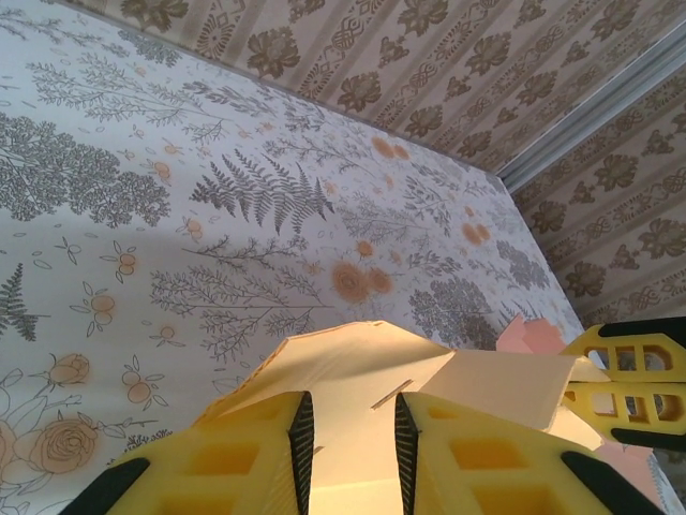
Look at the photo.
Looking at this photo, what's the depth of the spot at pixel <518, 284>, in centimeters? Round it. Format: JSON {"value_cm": 62}
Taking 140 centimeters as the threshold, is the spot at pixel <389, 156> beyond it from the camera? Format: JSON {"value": false}
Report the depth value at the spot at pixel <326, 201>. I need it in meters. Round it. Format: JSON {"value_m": 0.45}
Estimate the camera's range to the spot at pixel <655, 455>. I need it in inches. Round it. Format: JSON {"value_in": 25}
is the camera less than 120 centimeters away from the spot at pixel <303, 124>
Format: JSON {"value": true}
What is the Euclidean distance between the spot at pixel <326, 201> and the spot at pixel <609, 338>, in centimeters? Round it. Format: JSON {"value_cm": 32}
